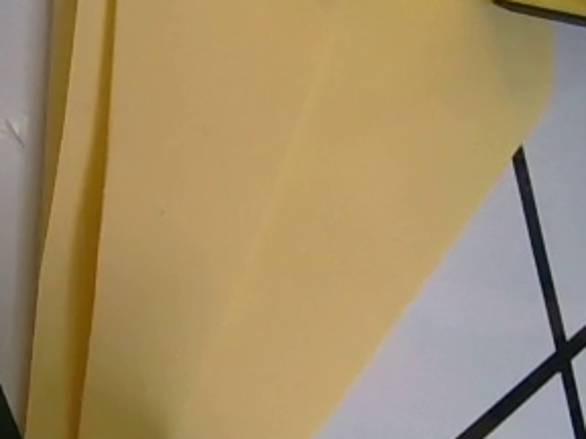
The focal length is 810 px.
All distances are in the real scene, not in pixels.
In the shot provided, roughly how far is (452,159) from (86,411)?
0.238 ft

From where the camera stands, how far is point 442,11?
131 mm

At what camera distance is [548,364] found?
152 millimetres

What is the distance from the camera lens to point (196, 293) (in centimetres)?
9.9

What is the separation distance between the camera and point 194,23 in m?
0.10

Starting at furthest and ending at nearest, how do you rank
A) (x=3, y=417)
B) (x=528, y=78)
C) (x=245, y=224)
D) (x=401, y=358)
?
1. (x=528, y=78)
2. (x=401, y=358)
3. (x=245, y=224)
4. (x=3, y=417)

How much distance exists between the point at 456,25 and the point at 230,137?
50 mm

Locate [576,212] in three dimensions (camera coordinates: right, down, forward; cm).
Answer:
(5.2, -0.1, 15.8)

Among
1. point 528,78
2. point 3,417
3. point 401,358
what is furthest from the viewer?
point 528,78

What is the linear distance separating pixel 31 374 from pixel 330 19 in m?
0.06

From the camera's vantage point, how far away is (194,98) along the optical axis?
9.9 centimetres

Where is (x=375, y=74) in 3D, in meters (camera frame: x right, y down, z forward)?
(0.012, -0.021, 0.121)

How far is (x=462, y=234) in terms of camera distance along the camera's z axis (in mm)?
135

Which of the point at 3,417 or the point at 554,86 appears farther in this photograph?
the point at 554,86

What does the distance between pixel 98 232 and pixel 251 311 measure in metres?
0.03

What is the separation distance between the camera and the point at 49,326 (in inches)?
3.38

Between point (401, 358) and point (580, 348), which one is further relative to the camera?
point (580, 348)

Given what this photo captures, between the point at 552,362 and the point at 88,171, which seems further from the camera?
the point at 552,362

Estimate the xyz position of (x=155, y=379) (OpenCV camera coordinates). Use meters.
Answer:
(-0.016, 0.019, 0.095)

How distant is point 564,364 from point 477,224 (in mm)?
37

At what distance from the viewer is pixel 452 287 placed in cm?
13.3

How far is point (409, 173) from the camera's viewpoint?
12.6 cm

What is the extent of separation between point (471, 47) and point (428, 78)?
0.01 meters
